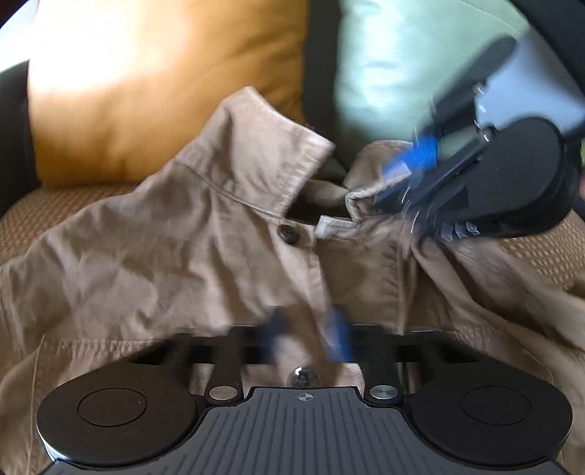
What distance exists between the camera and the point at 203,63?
197 mm

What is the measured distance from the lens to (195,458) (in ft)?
0.124

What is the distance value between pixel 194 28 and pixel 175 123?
9.9 cm

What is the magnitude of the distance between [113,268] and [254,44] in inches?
8.90

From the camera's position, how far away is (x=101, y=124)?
0.722 ft

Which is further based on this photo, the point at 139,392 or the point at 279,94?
the point at 279,94

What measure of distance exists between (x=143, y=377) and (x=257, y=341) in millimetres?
42

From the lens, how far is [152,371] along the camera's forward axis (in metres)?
0.062

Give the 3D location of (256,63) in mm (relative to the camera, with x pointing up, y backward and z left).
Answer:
(177, -215, 46)

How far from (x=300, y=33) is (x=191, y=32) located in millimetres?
113

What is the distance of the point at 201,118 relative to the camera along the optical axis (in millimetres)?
230

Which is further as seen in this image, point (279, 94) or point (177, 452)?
point (279, 94)

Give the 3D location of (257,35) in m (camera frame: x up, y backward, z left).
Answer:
(0.201, -0.198, 0.044)

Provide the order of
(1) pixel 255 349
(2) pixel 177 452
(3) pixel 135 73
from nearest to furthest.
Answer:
(2) pixel 177 452, (1) pixel 255 349, (3) pixel 135 73

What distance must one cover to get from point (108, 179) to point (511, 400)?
378 millimetres

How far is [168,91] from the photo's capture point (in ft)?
0.678

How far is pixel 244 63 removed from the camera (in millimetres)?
210

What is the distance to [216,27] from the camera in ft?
0.589

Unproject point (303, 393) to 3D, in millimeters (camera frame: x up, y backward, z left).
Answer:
(-36, -60, 0)

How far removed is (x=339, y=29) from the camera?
9.23 inches

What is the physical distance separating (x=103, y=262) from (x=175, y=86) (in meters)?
0.176

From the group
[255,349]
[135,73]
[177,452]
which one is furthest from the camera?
[135,73]
